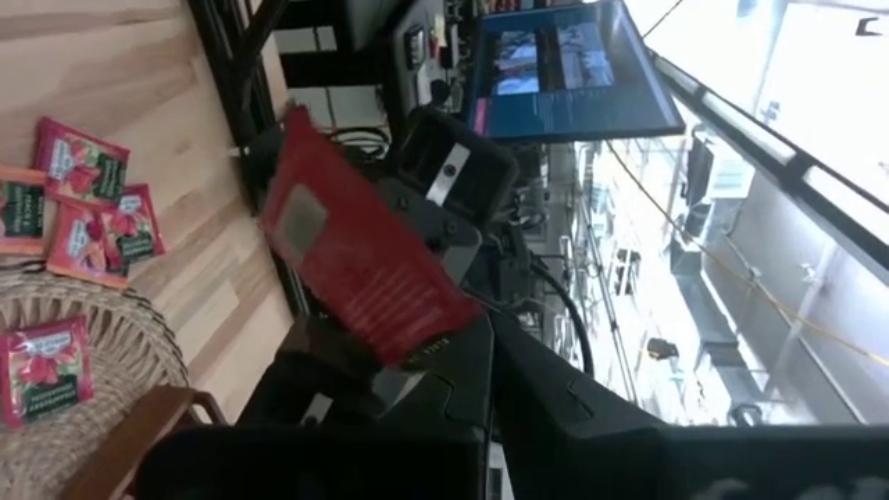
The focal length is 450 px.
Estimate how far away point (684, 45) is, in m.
3.425
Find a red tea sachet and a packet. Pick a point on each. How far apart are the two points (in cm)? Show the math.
Red tea sachet: pixel (22, 182), depth ≈ 34.5 cm
Packet: pixel (45, 356), depth ≈ 36.2 cm
Offset across the image ≈ 13.8 cm
Depth offset = 36.2 − 34.5 = 1.7 cm
Distance = √(offset across the image² + depth offset²) = √(13.8² + 1.7²) = 13.9 cm
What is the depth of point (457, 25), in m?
1.510
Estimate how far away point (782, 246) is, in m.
3.153
